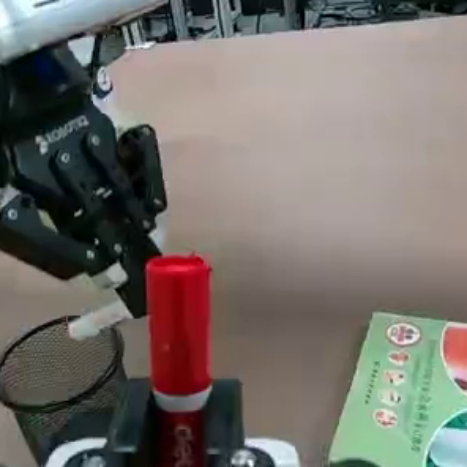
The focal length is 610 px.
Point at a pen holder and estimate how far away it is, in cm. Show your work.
Position in the image: (59, 385)
Endpoints: (12, 410), (122, 355)
Span in the image = sqrt((122 - 12)^2 + (410 - 355)^2) = 123 px
Physical span: about 7.6 cm
Distance from the camera = focal length * physical span / span in the image = 610 * 7.6 / 123 = 37.7 cm
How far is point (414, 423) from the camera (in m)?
0.428
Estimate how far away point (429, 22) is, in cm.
135.9
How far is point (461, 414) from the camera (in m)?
0.429
